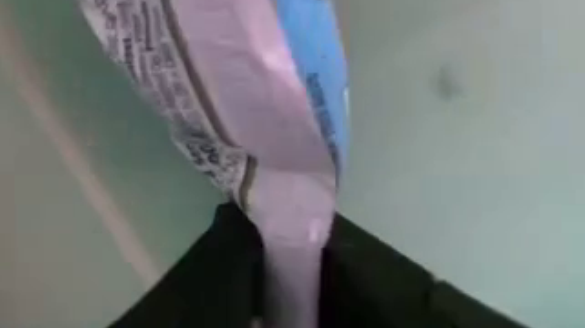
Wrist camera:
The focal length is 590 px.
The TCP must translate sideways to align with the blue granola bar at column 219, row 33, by 0.011 m left.
